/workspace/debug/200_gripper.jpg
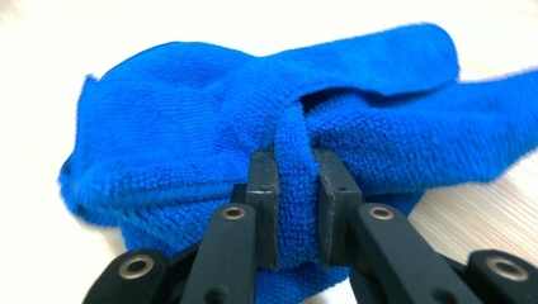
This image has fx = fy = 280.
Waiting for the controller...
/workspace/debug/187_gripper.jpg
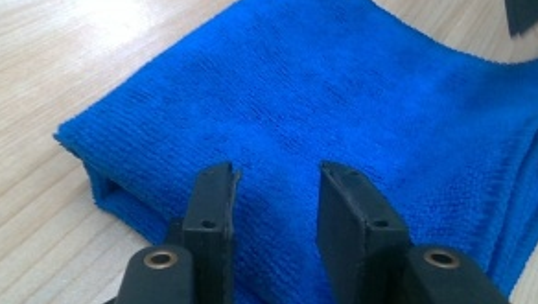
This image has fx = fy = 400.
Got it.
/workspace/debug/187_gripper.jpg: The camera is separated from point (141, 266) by 6 centimeters.
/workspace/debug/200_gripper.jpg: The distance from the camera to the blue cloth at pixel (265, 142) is 10 centimeters.
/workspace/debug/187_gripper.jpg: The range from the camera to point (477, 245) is 10 centimeters.
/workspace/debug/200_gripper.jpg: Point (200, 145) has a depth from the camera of 10 centimeters.
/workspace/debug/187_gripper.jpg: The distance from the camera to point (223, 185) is 9 centimeters.
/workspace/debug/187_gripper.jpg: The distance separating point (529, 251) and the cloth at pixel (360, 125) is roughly 7 centimeters.
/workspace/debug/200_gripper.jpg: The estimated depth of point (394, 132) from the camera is 9 centimeters.
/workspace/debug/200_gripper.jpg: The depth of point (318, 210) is 8 centimeters.
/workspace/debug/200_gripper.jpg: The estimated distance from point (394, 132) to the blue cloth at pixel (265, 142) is 4 centimeters.
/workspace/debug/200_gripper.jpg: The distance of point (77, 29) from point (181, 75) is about 13 centimeters.
